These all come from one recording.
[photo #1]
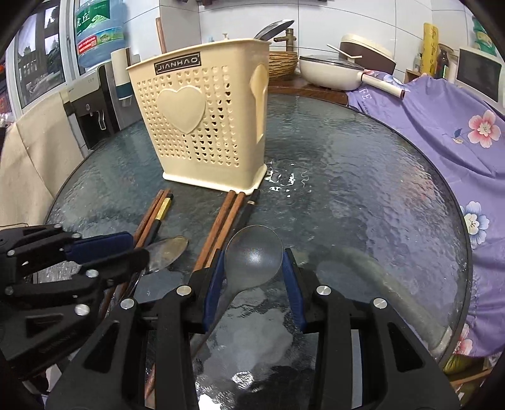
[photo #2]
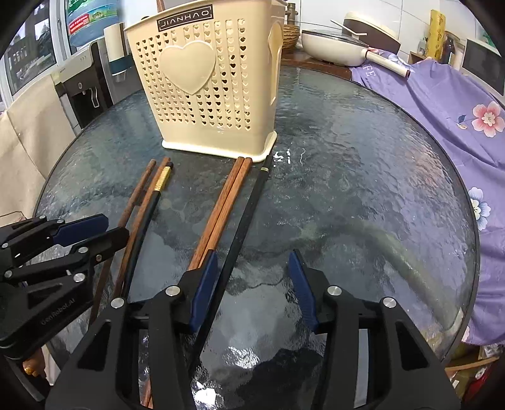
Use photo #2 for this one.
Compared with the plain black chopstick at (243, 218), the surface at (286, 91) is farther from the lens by 17.6 cm.
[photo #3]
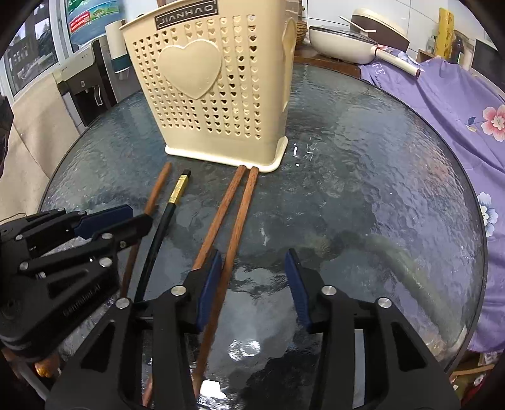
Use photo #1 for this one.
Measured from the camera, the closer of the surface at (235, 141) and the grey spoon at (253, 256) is the grey spoon at (253, 256).
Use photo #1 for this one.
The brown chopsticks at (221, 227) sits 18.0 cm from the camera.
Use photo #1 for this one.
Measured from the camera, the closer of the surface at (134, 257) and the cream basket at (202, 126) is the surface at (134, 257).
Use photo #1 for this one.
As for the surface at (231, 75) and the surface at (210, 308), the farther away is the surface at (231, 75).
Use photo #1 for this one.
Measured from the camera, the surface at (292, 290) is 8.7 cm away.
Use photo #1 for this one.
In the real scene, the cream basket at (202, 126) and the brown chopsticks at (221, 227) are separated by 9.7 cm, point to point.
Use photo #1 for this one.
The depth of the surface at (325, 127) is 35.0 cm.
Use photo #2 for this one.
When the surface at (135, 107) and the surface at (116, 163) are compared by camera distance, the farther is the surface at (135, 107).
